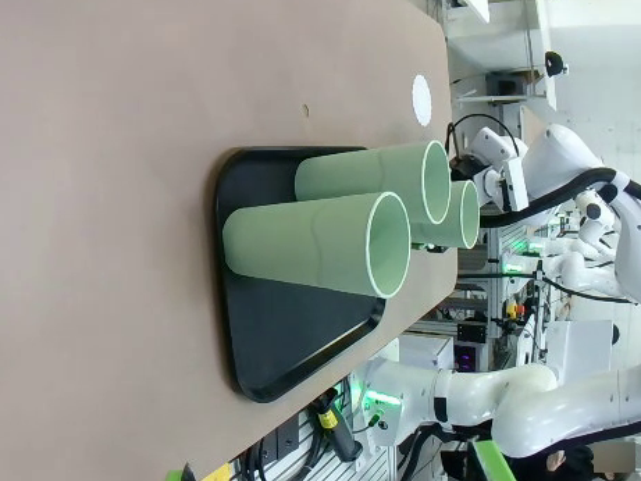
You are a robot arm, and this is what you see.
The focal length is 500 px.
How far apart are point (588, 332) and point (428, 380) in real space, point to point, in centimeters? 181.4 cm or so.
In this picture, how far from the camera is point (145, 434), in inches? It's 15.2 in away.
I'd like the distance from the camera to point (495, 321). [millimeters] About 2489 mm from the camera.
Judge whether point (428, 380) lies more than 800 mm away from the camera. yes
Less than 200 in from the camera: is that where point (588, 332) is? yes
